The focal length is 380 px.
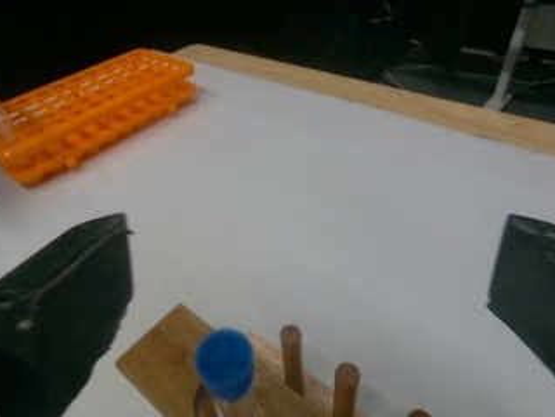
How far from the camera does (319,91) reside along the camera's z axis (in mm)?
525

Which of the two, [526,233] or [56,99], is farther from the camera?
[56,99]

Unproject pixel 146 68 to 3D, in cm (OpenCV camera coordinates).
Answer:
(-16.5, -17.6, 47.0)

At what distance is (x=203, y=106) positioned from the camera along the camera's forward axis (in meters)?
0.481

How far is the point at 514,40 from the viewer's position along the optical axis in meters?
1.416

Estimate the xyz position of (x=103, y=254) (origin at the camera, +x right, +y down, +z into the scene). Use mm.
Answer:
(-34, 9, 73)

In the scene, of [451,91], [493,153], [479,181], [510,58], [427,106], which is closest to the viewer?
[479,181]

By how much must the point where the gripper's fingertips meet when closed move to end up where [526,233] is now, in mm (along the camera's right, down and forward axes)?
(42, -1, -38)

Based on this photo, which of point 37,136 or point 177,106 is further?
point 177,106

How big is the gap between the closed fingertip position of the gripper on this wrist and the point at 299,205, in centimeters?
21.8

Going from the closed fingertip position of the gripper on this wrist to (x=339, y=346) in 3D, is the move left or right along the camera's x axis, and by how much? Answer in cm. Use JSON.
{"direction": "right", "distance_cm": 3.1}

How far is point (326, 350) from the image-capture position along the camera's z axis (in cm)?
23.3

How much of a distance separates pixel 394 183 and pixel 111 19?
1.116 m

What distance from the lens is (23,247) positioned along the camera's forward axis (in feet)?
1.047

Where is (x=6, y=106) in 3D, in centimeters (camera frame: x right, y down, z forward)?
(-31.0, -11.6, 42.2)

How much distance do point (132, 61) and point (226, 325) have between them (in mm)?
398

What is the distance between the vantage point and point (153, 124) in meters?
0.459

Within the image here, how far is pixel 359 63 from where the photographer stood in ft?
5.619

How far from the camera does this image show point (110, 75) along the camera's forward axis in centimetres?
46.3

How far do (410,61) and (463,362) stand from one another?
2062 millimetres

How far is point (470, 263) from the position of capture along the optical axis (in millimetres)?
272

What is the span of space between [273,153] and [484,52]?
1.946 metres

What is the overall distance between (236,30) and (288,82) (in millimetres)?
1263

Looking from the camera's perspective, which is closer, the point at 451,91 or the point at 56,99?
the point at 56,99

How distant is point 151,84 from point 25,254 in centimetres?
22.9

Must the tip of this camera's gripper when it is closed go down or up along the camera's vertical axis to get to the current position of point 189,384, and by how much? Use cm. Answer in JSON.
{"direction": "down", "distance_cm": 5.9}

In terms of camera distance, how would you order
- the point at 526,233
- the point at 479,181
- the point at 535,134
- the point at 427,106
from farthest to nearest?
the point at 427,106
the point at 535,134
the point at 479,181
the point at 526,233
